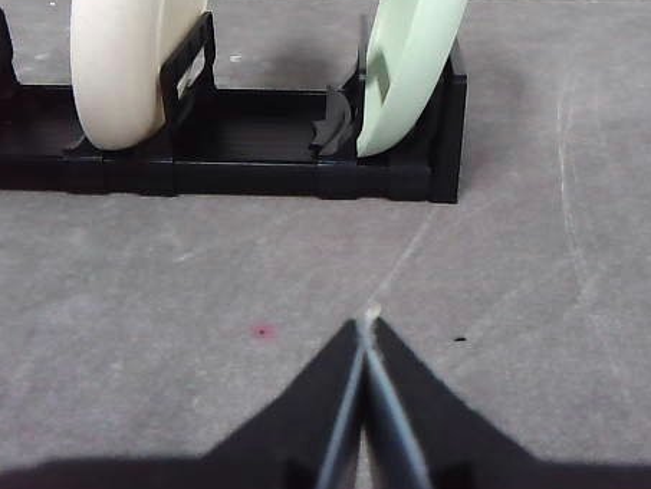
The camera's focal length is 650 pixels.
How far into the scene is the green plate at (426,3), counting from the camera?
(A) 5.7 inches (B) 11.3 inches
B
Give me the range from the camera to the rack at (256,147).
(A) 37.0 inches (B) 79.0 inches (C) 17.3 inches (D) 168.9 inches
C
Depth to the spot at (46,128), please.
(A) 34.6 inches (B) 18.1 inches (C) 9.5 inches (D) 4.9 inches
B
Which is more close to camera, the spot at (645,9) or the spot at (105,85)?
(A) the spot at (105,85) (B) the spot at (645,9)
A
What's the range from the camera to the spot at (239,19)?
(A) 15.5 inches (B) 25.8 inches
B
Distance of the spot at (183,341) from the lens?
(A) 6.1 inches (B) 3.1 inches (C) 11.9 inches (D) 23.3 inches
C
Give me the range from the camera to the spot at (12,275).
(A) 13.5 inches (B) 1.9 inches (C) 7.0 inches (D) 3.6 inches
A
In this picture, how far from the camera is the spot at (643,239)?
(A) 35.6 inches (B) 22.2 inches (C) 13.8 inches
C
